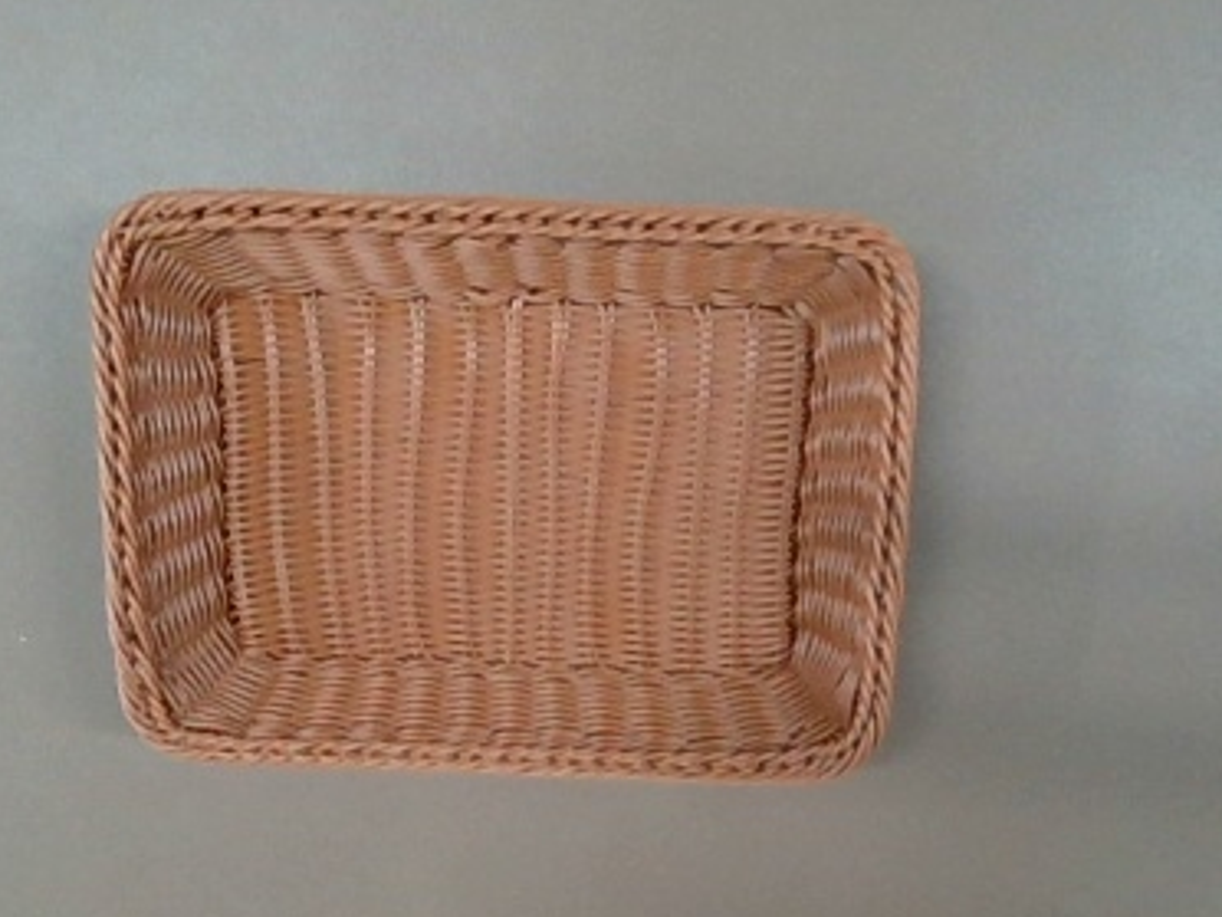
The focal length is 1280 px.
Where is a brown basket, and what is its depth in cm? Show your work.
Location: (484, 481)
Edge pixels: (105, 472), (903, 499)
Apparent size = sqrt((903 - 105)^2 + (499 - 472)^2) = 798 px
Actual size: about 34.2 cm
Distance = focal length * actual size / apparent size = 1280 * 34.2 / 798 = 54.9 cm
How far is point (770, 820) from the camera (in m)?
0.646
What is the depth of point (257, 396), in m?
0.593
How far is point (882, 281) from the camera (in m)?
0.525
